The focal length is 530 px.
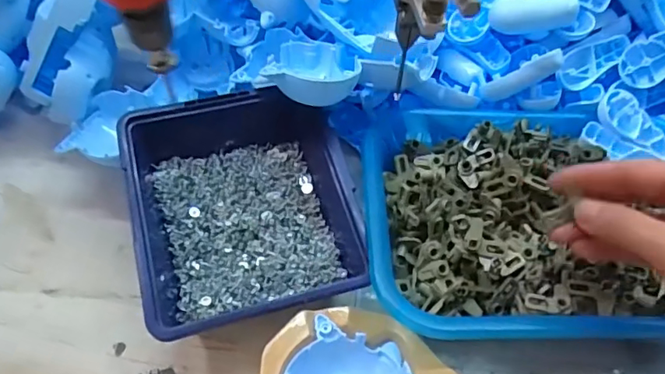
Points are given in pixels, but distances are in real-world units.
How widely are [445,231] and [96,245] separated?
0.261 metres

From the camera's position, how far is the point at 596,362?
0.360 m

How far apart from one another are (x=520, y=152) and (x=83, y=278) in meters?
0.333

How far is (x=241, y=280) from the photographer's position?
1.197 ft

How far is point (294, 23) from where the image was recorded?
44.3cm

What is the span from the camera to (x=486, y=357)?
35.8 cm

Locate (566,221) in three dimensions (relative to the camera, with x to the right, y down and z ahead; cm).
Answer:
(13.8, 2.0, 31.0)

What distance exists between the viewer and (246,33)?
440 mm

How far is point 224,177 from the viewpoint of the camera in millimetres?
400

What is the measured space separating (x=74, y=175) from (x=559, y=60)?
39.5cm

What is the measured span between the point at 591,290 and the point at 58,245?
0.377 meters

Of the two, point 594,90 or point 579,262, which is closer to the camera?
point 579,262

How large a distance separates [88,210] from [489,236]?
1.011 ft

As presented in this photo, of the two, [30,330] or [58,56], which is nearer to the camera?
[30,330]

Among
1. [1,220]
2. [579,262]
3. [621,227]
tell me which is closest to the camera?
[621,227]

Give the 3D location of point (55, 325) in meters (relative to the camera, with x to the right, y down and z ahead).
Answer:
(-0.185, 0.092, 0.353)

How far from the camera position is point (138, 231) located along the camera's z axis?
332 millimetres

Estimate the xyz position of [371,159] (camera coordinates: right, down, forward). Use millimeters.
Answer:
(28, -20, 379)

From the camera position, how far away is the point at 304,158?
42.0cm

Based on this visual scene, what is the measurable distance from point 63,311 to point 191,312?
0.311 feet

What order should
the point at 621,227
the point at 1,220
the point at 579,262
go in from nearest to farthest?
the point at 621,227
the point at 579,262
the point at 1,220

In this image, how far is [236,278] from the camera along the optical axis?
366 millimetres

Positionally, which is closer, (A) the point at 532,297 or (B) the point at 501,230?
(A) the point at 532,297
